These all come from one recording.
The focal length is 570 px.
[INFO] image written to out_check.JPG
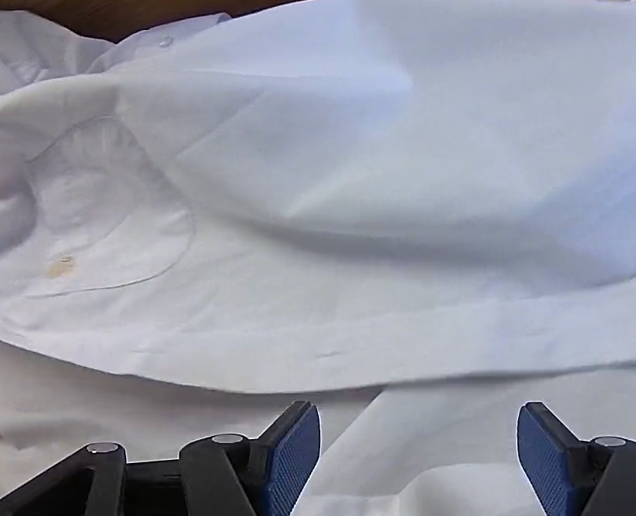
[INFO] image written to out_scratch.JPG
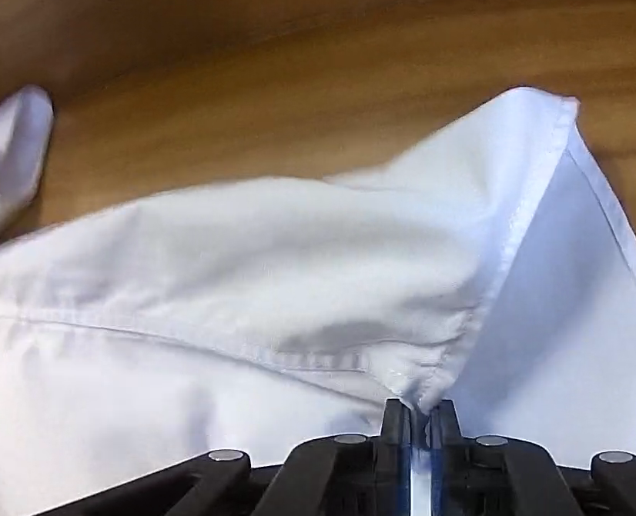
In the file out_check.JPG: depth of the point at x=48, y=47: 40.3 cm.
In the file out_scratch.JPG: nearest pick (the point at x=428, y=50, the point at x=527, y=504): The point at x=527, y=504.
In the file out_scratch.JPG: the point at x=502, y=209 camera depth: 15.9 cm.
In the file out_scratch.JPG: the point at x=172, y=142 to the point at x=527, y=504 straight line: 22.9 cm.
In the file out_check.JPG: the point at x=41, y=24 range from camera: 41.0 cm.
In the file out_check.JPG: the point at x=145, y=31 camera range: 41.1 cm.
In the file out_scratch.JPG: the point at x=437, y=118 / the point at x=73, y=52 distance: 23.0 cm.
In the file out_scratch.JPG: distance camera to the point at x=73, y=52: 30.1 cm.
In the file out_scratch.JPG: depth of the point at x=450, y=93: 19.4 cm.
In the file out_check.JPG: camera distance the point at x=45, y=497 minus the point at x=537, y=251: -12.5 cm.
